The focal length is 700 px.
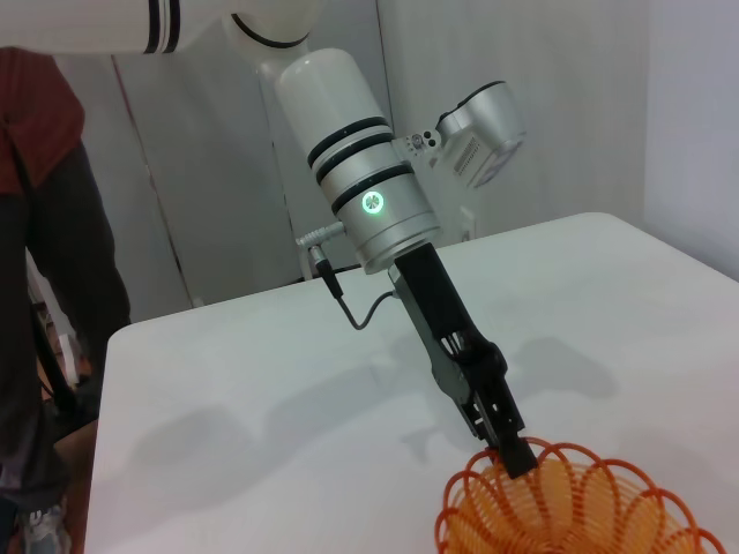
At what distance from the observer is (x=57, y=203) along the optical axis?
50.94 inches

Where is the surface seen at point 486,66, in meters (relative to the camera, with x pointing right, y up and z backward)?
(0.223, 0.435, -1.434)

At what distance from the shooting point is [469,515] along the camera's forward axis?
403 mm

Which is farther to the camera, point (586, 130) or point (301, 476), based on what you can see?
point (586, 130)

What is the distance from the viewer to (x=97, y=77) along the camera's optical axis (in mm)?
1887

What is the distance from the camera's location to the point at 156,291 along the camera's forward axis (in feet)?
7.22

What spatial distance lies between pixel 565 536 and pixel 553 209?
972mm

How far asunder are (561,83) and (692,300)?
0.60 meters

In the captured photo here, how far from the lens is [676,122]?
743 millimetres

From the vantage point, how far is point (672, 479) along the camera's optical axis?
0.47 m

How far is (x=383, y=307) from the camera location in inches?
28.56

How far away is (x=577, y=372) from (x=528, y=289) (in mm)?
154

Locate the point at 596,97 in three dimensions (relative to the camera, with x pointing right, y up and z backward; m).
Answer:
(0.332, 0.276, -1.067)

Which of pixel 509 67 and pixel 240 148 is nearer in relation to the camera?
pixel 509 67

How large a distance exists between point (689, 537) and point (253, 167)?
6.149ft

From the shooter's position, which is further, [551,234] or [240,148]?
[240,148]

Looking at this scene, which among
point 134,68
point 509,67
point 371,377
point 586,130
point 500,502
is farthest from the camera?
point 134,68

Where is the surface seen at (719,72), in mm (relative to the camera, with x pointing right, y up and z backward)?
(322, 195, -665)

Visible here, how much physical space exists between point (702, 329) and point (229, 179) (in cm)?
168.1

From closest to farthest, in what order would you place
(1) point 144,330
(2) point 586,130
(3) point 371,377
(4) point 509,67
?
(3) point 371,377, (1) point 144,330, (2) point 586,130, (4) point 509,67

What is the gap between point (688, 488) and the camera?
462 millimetres

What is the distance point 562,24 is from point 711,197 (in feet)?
1.67

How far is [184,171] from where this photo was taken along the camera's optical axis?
6.746 feet
